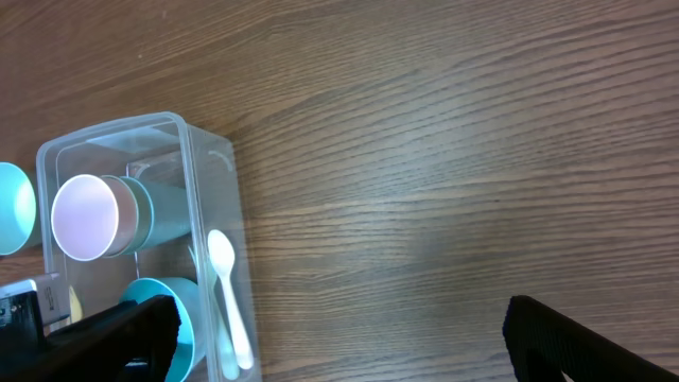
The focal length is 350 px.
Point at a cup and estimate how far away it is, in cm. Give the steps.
Pixel: (19, 222)
Edge pixels: (20, 169), (20, 248)
Size in the image = 248 − 169 = 79 px
Physical size ≈ 11.0 cm
Distance = focal length × physical size / size in the image = 350 × 11.0 / 79 = 48.7 cm
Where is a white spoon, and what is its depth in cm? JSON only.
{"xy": [220, 248], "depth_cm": 37.7}
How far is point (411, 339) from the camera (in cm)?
34.3
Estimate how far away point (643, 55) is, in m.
0.294
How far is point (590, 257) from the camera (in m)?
0.302
